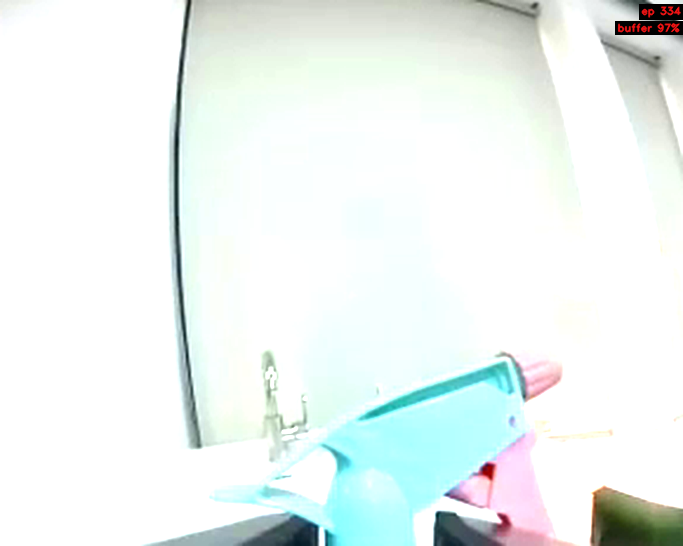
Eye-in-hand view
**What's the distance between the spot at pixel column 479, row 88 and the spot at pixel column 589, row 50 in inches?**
roughly 27.1 inches

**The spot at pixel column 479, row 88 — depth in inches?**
roughly 54.1 inches

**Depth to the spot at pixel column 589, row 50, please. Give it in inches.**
roughly 54.6 inches

